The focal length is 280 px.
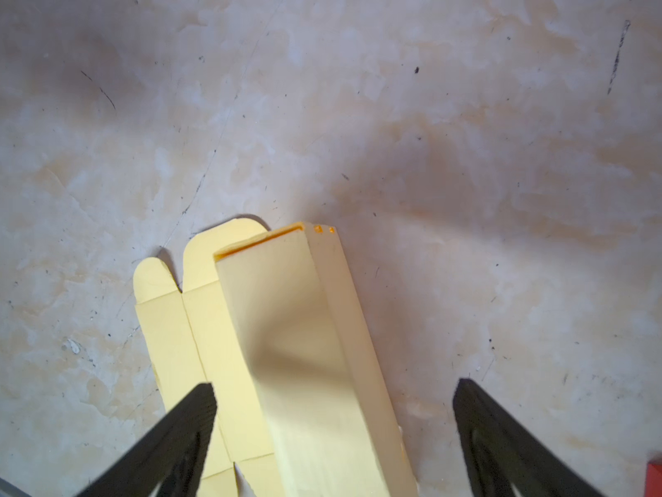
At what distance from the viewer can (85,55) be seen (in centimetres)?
24.1

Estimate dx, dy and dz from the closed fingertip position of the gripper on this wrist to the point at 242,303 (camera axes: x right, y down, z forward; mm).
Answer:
(-35, -28, 16)

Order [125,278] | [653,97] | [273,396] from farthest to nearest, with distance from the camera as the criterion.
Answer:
[125,278] → [653,97] → [273,396]

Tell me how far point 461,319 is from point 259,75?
22.8 cm

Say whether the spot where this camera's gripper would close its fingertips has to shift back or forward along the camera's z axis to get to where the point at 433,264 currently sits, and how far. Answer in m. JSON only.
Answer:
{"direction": "forward", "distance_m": 0.104}

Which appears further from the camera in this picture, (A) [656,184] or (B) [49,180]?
(B) [49,180]

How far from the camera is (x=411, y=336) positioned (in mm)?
205

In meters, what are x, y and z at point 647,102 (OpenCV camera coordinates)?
(0.197, -0.085, 0.170)

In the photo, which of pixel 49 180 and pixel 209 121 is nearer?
pixel 209 121

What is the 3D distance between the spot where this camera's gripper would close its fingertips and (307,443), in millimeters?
29

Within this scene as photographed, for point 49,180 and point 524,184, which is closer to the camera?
point 524,184

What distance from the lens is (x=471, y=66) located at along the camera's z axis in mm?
187

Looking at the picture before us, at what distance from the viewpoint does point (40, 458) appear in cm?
27.5

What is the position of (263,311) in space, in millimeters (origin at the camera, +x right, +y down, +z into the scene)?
(-27, 23, 111)

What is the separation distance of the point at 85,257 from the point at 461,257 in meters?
0.319

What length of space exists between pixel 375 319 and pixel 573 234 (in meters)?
0.142

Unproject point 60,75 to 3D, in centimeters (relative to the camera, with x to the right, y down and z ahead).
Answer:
(-24.2, -14.5, 24.7)

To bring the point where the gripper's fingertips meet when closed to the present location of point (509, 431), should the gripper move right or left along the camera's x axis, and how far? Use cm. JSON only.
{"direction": "right", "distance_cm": 4.3}

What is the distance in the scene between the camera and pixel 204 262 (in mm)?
231

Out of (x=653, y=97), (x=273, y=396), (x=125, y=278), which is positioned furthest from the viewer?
(x=125, y=278)

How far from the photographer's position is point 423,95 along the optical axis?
194 millimetres

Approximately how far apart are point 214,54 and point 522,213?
0.256 m

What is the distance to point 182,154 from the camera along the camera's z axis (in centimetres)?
23.0

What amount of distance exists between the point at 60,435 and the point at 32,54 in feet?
1.088

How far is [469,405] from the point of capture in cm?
7.9

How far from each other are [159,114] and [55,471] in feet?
1.088

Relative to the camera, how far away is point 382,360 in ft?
0.689
